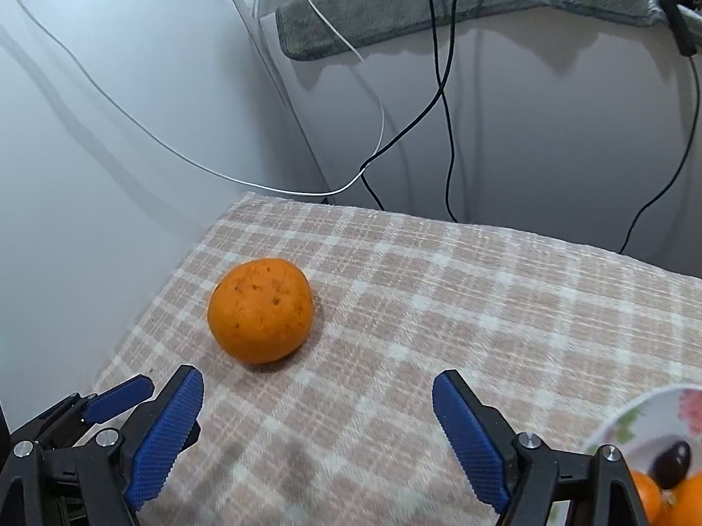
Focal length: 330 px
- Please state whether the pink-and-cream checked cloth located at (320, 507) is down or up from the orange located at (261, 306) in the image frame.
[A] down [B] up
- [A] down
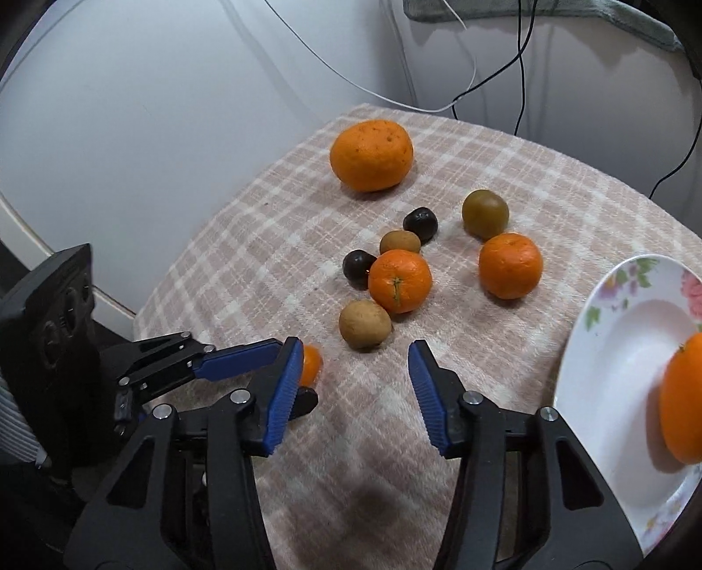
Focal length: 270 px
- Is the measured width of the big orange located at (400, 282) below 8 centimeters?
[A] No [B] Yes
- [B] Yes
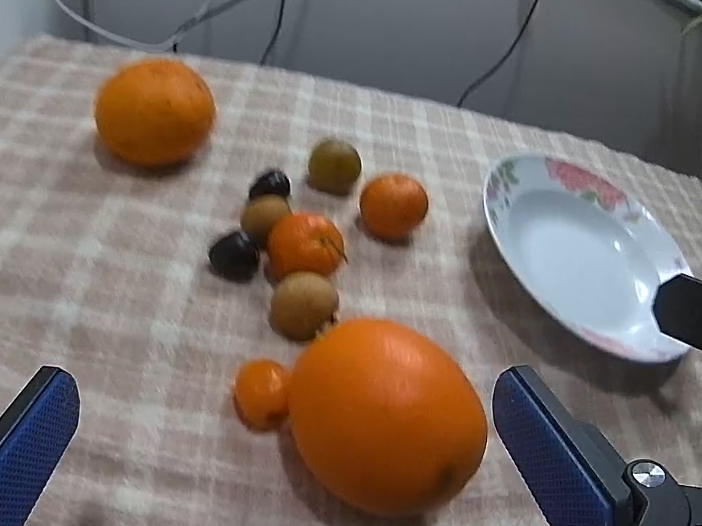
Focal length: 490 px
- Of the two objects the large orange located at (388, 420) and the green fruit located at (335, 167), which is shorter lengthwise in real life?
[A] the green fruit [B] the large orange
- [A] the green fruit
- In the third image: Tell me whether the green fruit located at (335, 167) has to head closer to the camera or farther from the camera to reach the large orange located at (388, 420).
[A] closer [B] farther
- [A] closer
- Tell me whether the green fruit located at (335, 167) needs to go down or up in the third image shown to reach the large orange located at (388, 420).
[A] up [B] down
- [B] down
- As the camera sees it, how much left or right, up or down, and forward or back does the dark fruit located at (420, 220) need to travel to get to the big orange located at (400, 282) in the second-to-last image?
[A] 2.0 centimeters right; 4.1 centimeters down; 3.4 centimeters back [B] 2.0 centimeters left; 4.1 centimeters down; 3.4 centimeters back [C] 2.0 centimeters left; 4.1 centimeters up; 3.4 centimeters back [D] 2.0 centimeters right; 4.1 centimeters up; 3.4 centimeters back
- [B] 2.0 centimeters left; 4.1 centimeters down; 3.4 centimeters back
